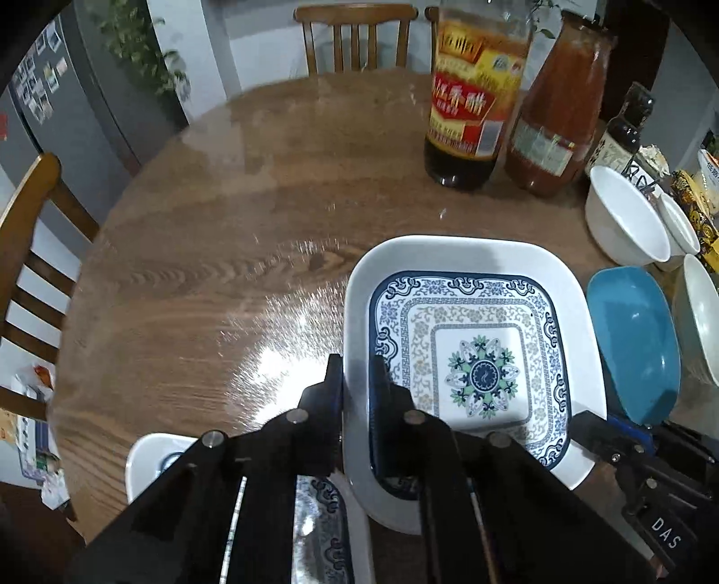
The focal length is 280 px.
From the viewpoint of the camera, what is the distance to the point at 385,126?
27.1 cm

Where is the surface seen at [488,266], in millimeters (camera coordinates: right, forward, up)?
(74, 147, 16)

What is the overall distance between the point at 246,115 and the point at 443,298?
0.369 metres

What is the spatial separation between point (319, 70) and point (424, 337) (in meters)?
1.196

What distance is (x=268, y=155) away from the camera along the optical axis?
249 mm

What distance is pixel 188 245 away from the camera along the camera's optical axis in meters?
0.197

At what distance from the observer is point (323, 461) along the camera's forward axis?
66mm

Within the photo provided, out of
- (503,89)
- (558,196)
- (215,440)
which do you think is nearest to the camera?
(215,440)

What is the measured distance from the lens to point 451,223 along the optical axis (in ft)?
0.654

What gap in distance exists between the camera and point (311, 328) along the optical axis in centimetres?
16.2

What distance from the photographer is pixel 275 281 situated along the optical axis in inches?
7.00

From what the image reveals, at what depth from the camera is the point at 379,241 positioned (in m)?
0.191

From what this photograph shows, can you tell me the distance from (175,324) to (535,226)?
0.297 metres

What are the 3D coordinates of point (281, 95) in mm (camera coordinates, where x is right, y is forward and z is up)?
(-125, 338, 313)

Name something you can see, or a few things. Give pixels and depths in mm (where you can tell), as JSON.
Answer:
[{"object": "small dark bottle", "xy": [624, 130]}, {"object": "vinegar bottle", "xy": [472, 94], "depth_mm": 144}, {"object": "red sauce bottle", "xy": [557, 112], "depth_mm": 146}, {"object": "round table", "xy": [215, 234], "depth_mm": 201}]

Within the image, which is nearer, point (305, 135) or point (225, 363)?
point (225, 363)

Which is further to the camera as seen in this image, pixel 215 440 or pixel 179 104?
pixel 179 104

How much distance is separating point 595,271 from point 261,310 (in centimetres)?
27.3
